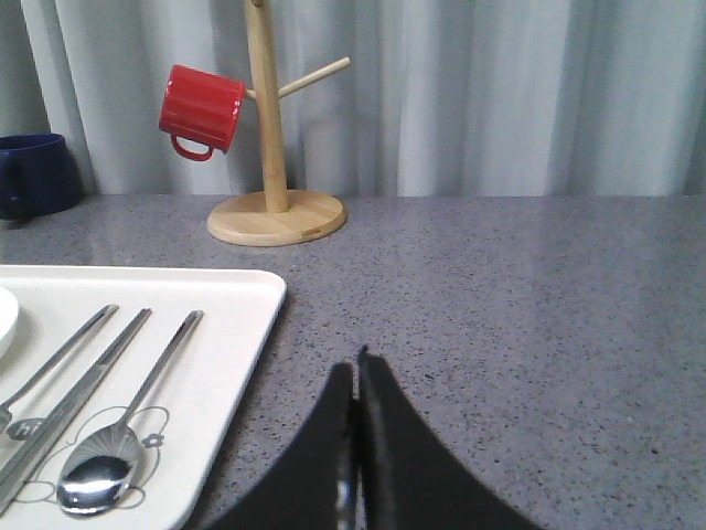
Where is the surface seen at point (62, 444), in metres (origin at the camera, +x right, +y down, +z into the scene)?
(-0.158, 0.106, 0.302)

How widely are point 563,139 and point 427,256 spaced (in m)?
0.257

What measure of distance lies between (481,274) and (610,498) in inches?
9.27

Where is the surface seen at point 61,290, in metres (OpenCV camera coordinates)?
(-0.241, 0.032, 0.457)

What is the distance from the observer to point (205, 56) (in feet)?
2.008

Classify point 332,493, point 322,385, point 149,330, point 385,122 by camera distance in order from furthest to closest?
1. point 385,122
2. point 149,330
3. point 322,385
4. point 332,493

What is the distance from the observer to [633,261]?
1.613ft

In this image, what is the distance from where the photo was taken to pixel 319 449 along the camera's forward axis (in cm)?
7.9

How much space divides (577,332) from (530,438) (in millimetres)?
121

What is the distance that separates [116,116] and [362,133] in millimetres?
301

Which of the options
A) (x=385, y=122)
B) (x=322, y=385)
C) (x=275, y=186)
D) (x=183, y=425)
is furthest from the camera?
(x=385, y=122)

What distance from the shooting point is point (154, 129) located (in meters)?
0.683

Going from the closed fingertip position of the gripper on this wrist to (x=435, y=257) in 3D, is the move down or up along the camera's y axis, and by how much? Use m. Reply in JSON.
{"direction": "up", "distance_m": 0.027}

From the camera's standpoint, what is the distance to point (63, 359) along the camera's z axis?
0.371 m

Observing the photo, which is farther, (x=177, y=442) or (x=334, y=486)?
(x=177, y=442)

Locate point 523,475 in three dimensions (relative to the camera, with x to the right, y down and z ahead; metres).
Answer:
(0.086, 0.111, 0.272)

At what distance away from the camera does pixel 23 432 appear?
1.018 feet

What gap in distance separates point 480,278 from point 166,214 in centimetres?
36.2

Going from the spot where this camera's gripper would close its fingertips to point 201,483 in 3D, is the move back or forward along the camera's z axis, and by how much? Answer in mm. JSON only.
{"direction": "forward", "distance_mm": 144}

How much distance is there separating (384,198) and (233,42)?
0.246 metres

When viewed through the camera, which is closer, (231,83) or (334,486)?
(334,486)

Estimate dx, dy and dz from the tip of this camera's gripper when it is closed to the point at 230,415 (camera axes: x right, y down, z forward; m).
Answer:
(-0.069, 0.058, 0.183)

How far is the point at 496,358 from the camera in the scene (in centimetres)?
36.3

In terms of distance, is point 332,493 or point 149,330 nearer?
point 332,493

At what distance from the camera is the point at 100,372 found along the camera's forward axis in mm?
351

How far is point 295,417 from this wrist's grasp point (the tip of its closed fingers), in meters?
0.211

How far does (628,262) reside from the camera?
0.489 meters
